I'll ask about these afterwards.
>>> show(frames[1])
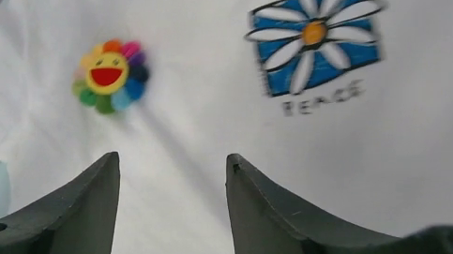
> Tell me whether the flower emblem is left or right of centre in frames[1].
right
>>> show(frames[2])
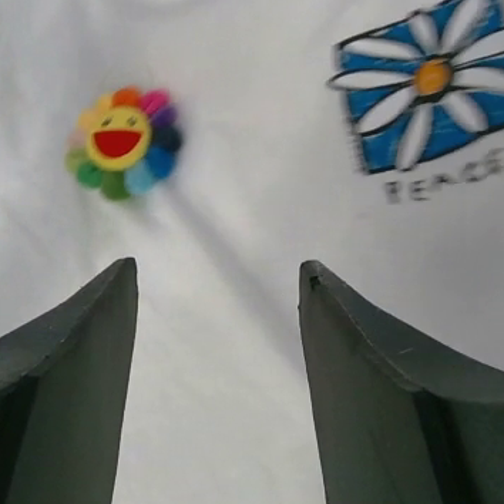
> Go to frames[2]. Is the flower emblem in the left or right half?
right
